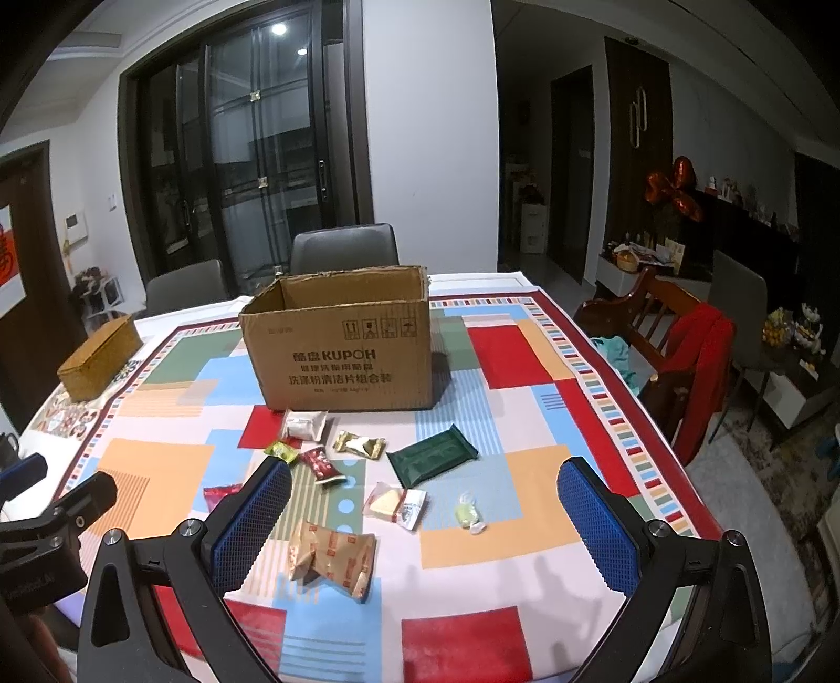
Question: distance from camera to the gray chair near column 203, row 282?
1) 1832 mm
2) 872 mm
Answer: 2)

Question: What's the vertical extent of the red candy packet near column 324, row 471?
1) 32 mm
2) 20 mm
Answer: 2)

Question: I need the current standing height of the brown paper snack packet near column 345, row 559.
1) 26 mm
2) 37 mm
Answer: 2)

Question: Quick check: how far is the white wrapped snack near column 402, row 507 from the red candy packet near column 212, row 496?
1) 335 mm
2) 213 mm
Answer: 2)

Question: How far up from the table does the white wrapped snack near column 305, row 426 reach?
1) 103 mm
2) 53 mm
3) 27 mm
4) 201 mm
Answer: 3)

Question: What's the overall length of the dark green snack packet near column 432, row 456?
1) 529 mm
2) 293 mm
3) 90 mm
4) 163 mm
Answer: 3)

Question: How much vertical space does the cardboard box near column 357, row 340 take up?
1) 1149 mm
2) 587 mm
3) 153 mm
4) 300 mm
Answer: 3)

